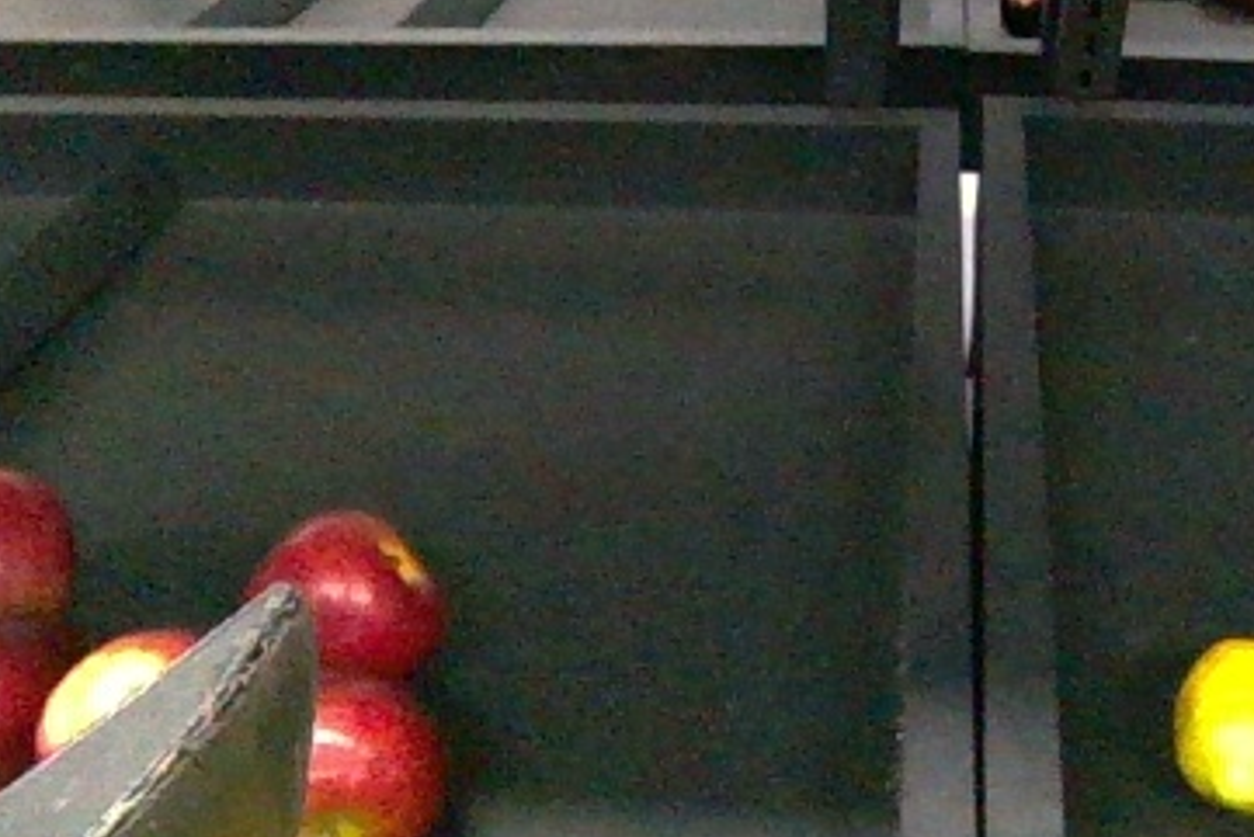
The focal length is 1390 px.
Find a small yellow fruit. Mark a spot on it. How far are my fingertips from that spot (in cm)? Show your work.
Where the fingertips would meet: pixel (877, 646), depth: about 10.0 cm
Small yellow fruit: pixel (1248, 717), depth: about 54.0 cm
Ahead = object depth - fingertip depth = 54.0 - 10.0 = 44.0 cm
Right of the fingertips: about 18.0 cm
Down from the fingertips: about 12.7 cm
Straight-line distance = sqrt(ahead^2 + right^2 + down^2) = sqrt(44.0^2 + 18.0^2 + 12.7^2) = 49.2 cm
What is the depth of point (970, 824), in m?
0.488
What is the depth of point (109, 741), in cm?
8.0
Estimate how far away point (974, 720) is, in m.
0.534
